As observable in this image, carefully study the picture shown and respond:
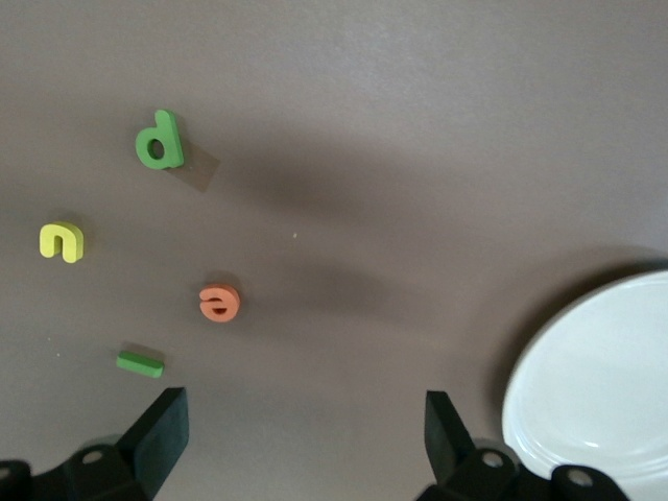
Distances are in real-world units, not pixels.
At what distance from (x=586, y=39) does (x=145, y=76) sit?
0.798ft

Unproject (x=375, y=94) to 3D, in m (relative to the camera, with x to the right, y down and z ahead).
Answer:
(0.022, -0.089, 0.227)

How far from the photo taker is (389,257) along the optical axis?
26.0 centimetres

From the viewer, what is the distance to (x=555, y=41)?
0.216 metres

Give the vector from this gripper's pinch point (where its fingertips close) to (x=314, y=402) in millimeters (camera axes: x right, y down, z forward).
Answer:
(-6, 52, 136)

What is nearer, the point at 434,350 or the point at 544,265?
the point at 544,265

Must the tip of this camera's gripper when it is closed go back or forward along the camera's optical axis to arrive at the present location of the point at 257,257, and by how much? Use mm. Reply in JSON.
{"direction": "forward", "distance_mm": 99}

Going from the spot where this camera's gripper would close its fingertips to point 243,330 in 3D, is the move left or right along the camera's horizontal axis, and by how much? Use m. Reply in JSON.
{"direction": "left", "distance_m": 0.054}

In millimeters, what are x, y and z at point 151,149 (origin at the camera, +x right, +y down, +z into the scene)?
(-109, -61, 238)

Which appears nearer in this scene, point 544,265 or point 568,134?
point 568,134

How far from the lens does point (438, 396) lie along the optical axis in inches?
5.52

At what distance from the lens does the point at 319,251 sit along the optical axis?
0.260 meters

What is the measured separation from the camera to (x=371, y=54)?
220 mm

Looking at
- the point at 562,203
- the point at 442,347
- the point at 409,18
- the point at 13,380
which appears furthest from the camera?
the point at 13,380

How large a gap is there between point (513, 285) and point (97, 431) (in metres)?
0.330

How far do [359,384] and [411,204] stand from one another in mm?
137

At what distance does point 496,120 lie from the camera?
230 millimetres

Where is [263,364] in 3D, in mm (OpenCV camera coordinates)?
(-53, 81, 290)

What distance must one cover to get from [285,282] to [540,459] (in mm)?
226

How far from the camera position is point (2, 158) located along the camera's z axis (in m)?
0.244

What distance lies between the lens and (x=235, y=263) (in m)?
0.264

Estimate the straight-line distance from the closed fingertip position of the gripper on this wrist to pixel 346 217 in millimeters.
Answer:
121

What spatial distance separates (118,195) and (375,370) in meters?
0.206

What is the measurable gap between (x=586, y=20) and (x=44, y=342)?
15.72 inches

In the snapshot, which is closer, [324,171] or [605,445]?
[324,171]

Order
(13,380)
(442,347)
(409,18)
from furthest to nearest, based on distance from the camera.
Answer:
(13,380) > (442,347) > (409,18)

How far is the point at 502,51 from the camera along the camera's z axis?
0.716 ft
